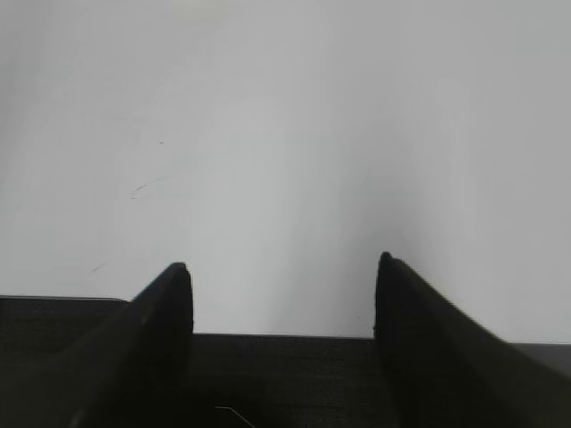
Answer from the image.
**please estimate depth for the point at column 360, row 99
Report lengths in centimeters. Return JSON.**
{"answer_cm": 40.8}

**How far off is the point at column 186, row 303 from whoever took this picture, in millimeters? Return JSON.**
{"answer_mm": 113}

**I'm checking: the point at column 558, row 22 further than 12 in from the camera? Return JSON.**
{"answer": true}

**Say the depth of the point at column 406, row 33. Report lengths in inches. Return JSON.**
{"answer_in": 16.9}

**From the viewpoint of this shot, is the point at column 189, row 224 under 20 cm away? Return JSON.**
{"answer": false}

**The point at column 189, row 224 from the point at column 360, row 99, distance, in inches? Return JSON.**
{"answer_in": 7.6}

